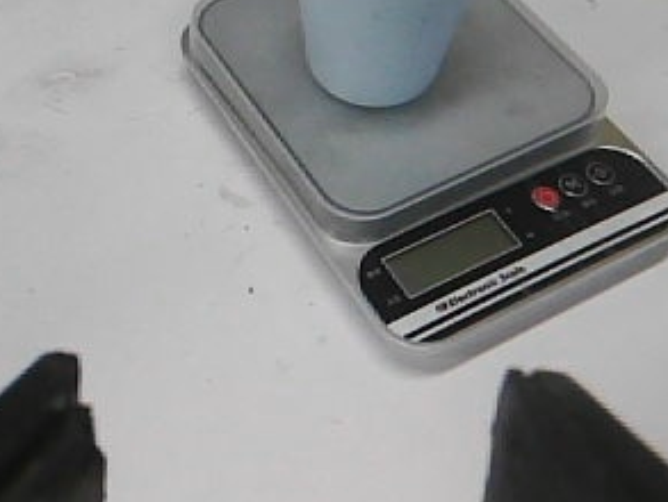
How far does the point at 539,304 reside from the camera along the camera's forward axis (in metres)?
0.439

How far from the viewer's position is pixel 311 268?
1.512 feet

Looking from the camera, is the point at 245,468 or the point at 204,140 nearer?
the point at 245,468

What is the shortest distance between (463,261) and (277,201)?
0.292 ft

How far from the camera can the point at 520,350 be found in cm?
44.3

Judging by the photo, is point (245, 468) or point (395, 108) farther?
point (395, 108)

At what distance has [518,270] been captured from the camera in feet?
1.447

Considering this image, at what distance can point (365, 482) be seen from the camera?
0.407 meters

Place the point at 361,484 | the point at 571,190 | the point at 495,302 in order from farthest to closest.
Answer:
the point at 571,190
the point at 495,302
the point at 361,484

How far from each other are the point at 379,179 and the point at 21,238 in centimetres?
15.1

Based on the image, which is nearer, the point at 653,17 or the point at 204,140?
the point at 204,140

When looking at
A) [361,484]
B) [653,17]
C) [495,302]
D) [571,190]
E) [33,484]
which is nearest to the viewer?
[33,484]

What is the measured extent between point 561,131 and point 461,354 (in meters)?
0.105

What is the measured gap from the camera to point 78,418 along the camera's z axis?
0.372ft

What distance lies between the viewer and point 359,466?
16.17 inches

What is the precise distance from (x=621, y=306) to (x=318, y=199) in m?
0.131

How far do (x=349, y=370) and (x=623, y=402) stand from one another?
0.104m

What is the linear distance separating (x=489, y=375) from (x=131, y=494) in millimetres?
141

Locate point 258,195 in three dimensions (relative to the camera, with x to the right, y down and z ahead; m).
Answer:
(-0.033, -0.024, 0.482)

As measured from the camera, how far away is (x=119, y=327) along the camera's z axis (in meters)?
0.440

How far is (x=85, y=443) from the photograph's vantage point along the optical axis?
0.375 feet

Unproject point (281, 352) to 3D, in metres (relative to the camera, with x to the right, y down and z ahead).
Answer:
(-0.020, 0.039, 0.437)

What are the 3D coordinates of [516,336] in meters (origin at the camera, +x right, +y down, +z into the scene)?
(0.072, 0.034, 0.446)
